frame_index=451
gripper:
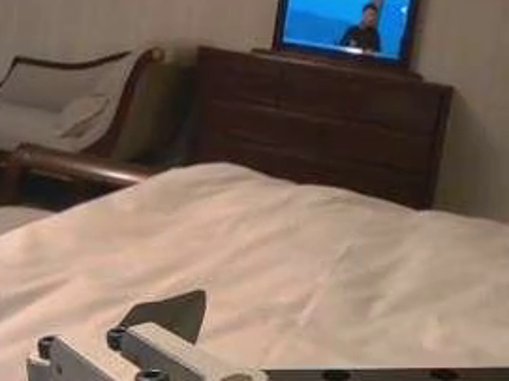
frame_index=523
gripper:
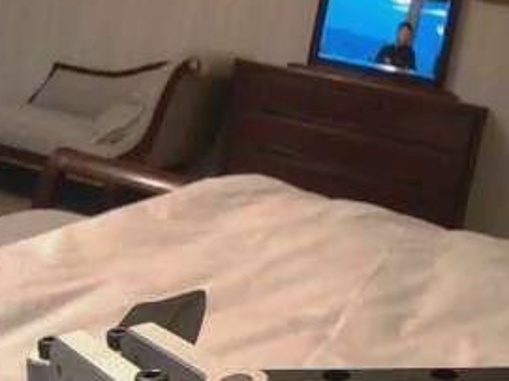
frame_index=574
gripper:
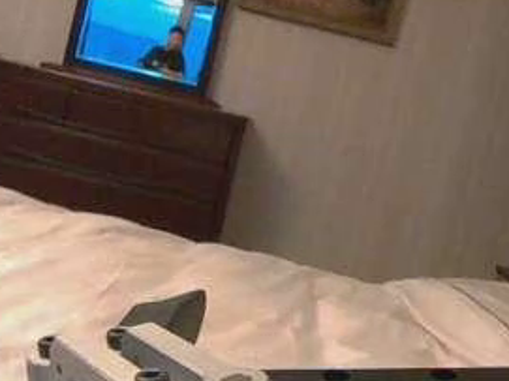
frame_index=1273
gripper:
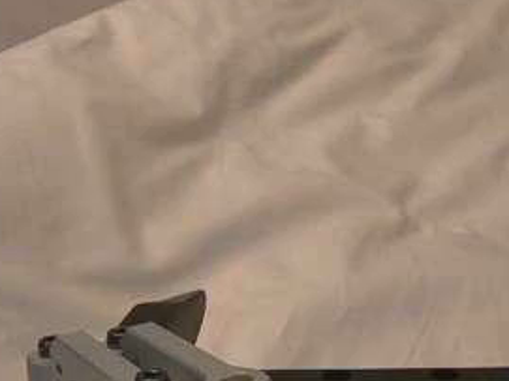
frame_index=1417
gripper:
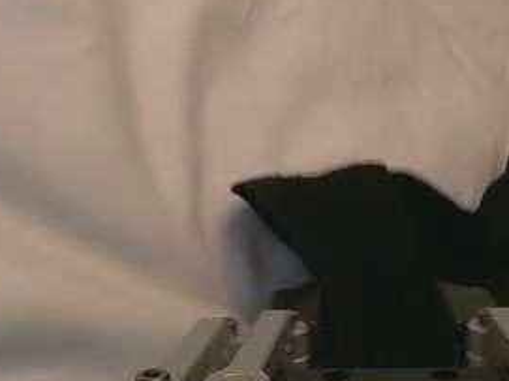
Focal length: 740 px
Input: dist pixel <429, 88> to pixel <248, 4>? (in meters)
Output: roughly 0.10 meters
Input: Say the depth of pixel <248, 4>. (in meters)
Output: roughly 0.27 meters
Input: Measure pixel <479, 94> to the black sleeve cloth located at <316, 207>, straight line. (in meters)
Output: roughly 0.19 meters
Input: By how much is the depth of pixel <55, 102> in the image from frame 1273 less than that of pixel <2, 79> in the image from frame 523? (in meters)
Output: 3.84 meters
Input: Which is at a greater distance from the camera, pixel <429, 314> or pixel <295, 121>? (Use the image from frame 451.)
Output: pixel <295, 121>
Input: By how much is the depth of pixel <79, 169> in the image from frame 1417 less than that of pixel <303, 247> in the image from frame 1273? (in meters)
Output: 0.25 meters
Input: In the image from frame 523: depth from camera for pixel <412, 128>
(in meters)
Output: roughly 3.17 meters
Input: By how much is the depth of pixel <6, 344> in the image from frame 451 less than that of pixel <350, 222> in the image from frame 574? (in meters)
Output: 2.96 meters
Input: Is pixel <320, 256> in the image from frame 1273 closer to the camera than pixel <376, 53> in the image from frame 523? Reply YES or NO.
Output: YES
